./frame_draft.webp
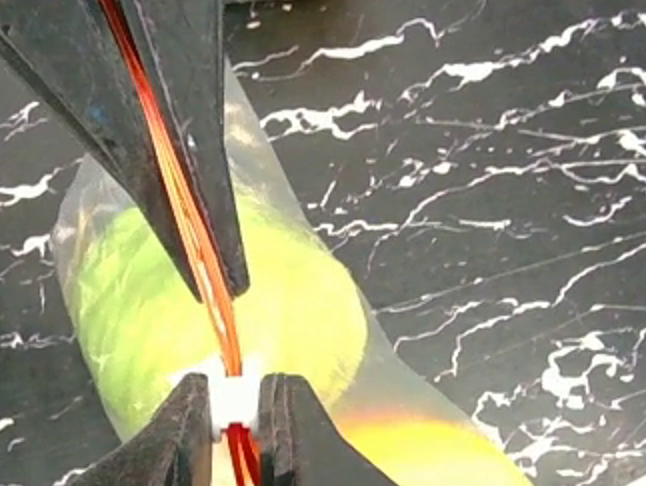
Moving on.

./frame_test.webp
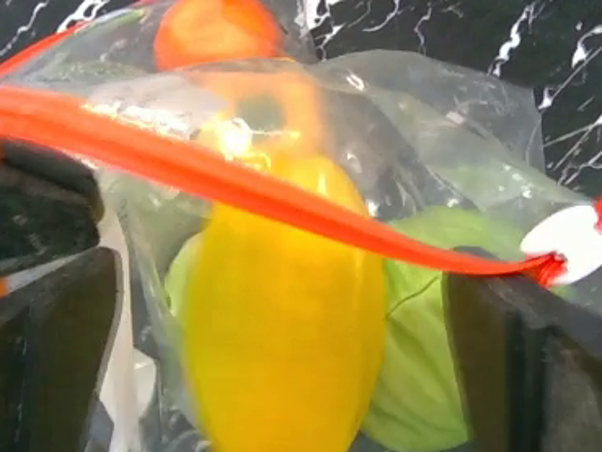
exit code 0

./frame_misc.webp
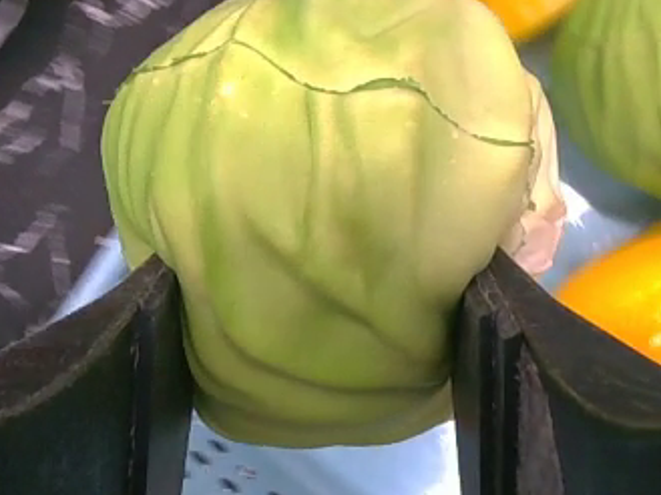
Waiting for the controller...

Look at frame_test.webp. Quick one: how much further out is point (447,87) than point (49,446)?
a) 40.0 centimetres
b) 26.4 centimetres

b

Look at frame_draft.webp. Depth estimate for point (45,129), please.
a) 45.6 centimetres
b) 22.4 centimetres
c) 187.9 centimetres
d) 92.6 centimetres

a

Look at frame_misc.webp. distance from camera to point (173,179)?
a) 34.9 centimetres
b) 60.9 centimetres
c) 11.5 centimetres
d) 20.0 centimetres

c

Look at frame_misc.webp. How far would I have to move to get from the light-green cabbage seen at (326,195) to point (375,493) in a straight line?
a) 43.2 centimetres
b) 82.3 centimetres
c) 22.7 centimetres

c

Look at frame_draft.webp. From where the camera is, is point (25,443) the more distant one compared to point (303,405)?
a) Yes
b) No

a

